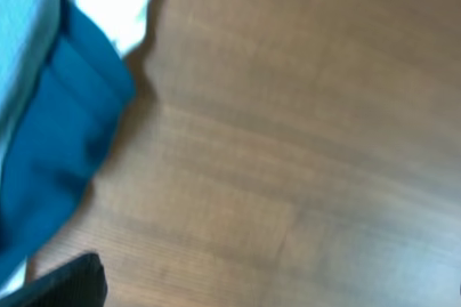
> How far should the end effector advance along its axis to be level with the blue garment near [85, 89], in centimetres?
13.1 centimetres.
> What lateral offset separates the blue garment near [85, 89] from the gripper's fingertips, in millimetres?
115 millimetres to the left.
